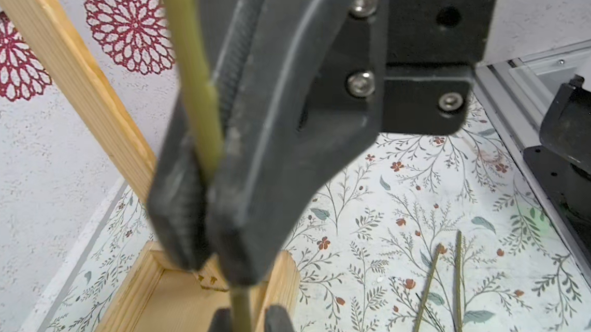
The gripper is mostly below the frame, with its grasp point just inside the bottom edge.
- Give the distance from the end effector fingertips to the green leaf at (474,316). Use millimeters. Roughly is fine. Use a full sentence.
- The straight-line distance between the gripper tips and the green leaf at (474,316) is 360 millimeters.
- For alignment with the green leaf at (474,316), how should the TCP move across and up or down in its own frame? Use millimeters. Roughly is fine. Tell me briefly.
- Go 219 millimeters right and 229 millimeters down.
